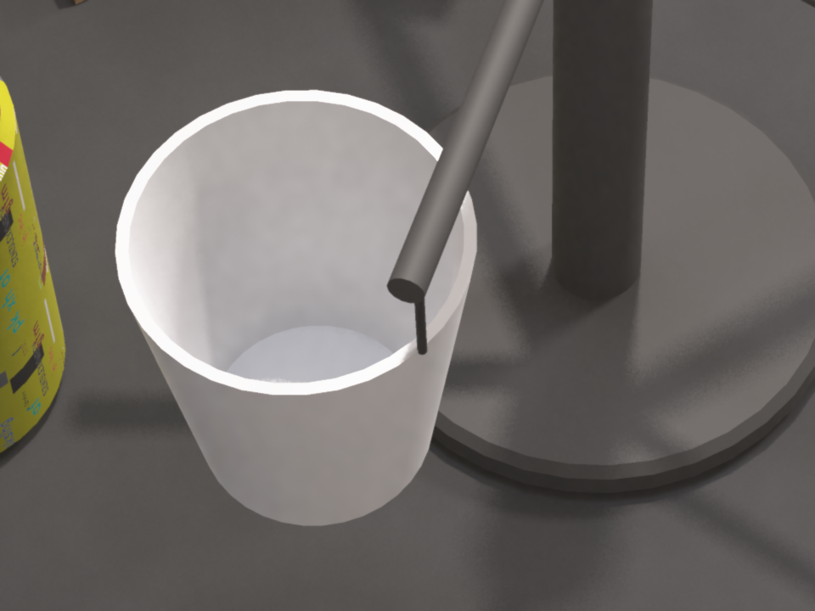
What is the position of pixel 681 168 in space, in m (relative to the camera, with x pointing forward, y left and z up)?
(1.058, -0.081, 0.041)

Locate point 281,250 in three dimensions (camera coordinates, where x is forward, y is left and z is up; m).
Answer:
(0.890, 0.032, 0.014)

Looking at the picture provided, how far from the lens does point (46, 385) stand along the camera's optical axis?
102.3 cm

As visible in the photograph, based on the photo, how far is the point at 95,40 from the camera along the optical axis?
1107mm

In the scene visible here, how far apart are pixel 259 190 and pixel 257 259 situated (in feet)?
0.081

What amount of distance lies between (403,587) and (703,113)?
0.176 metres

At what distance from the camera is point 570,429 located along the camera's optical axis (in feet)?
3.323

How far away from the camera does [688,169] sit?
1058 millimetres

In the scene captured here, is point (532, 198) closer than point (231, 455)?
No

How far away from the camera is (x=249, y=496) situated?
2.890 feet

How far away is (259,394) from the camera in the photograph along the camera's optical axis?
80.9 cm

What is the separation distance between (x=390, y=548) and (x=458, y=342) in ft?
0.211

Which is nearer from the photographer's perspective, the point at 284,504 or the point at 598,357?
the point at 284,504

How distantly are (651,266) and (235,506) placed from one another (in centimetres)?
14.0

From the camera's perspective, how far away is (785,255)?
40.99 inches

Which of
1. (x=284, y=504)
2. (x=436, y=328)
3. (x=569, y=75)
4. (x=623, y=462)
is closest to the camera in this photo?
(x=436, y=328)

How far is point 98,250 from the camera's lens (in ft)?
3.498
